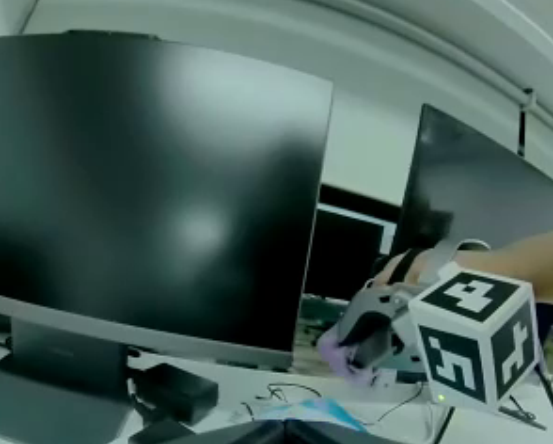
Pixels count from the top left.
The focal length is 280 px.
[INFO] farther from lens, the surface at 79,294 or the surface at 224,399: The surface at 224,399
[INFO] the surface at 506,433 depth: 357mm
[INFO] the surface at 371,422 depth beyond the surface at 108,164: 111mm
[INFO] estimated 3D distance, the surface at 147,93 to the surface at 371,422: 547mm
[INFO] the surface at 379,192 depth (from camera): 821mm
